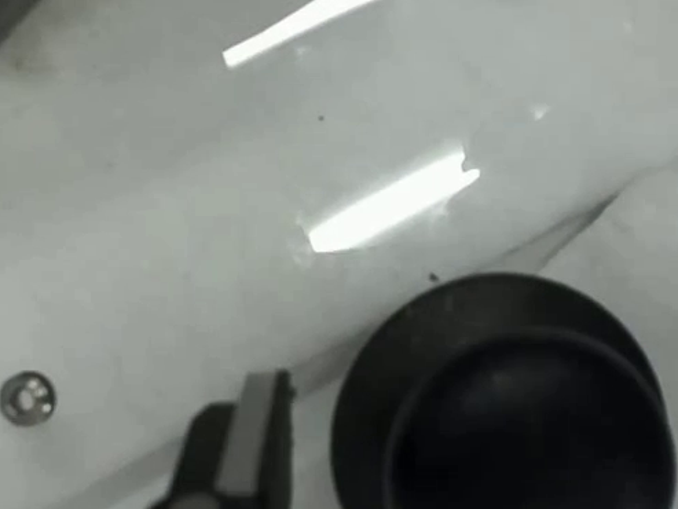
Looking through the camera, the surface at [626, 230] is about 8.6 inches away.
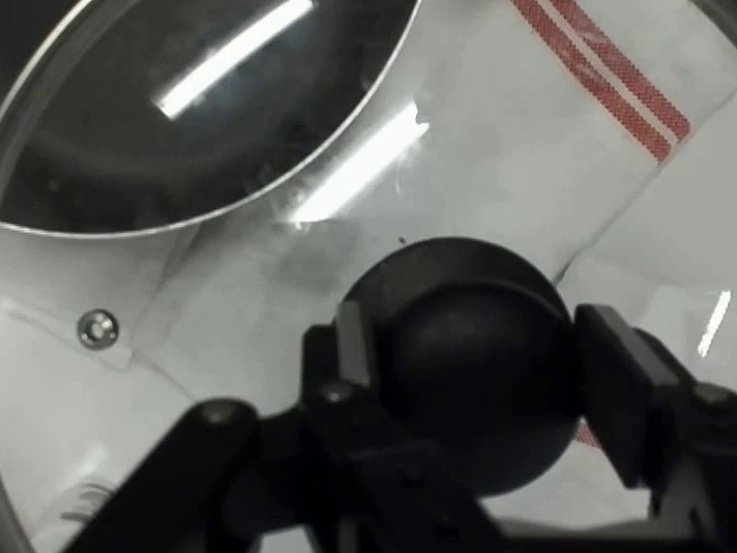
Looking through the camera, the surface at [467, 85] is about 15.2 inches away.
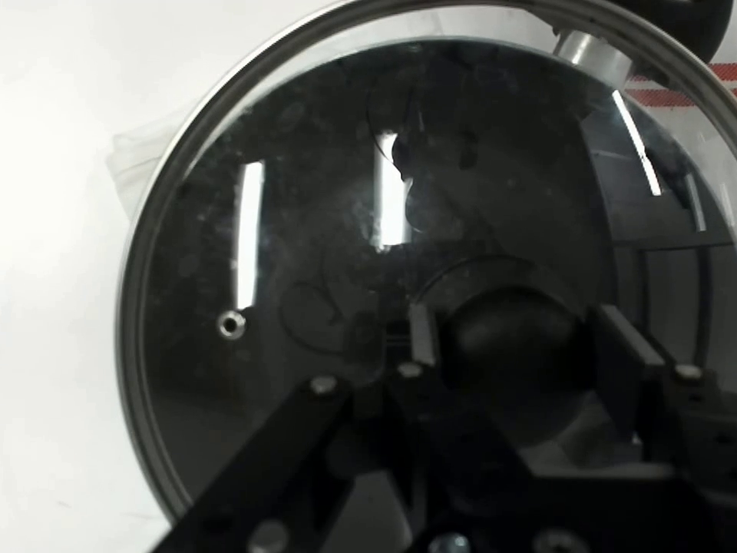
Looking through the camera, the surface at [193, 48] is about 13.0 inches away.
